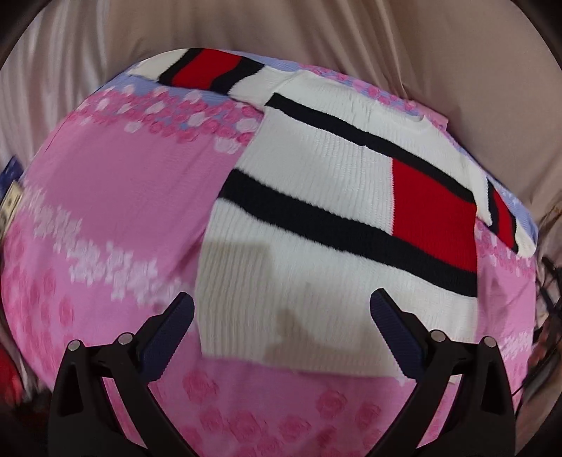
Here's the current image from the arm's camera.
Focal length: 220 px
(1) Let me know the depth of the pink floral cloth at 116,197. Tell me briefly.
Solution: Depth: 21.8 centimeters.
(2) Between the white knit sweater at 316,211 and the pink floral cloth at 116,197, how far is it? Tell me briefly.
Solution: The distance is about 25.4 centimeters.
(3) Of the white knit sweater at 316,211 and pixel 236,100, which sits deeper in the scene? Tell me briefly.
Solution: Pixel 236,100 is farther.
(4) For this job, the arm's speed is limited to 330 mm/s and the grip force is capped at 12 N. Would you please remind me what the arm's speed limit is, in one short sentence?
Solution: The arm's speed limit is 330 mm/s.
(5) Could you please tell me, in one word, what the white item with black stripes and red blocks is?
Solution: Sweater
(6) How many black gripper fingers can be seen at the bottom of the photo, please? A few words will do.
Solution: Two gripper fingers
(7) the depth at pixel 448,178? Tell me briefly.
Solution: Depth: 31.3 centimeters.
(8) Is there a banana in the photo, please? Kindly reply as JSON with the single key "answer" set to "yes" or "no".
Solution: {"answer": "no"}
